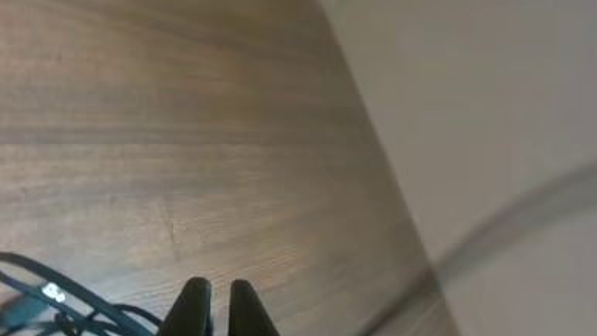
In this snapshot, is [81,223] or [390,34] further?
[390,34]

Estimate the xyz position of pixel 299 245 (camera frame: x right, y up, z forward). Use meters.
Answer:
(-0.002, -0.079, 0.534)

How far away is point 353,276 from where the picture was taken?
598 mm

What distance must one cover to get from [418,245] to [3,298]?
60.8 cm

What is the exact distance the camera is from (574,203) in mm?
690

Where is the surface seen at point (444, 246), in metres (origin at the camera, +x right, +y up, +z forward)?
(0.207, -0.112, 0.775)

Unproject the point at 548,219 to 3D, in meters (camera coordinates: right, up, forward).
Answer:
(0.317, -0.064, 0.706)

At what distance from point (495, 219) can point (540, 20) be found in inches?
10.56

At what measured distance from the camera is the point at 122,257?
351 mm

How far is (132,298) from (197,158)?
14.7cm

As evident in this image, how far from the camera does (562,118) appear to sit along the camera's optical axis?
0.69 metres

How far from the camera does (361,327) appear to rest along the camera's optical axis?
0.57 meters

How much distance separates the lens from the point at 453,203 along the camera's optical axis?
76.2cm

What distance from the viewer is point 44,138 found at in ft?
1.08

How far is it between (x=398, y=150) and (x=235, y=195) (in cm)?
38.4

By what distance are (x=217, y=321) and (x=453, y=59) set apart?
1.705 ft

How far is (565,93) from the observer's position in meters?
0.68

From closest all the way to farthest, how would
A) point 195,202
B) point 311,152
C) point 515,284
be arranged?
1. point 195,202
2. point 311,152
3. point 515,284

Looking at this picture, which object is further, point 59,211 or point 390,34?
point 390,34

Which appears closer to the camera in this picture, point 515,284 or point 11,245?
point 11,245

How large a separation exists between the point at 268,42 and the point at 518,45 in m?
0.33

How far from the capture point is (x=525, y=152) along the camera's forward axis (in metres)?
0.71

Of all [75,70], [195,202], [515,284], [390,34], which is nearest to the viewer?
[75,70]
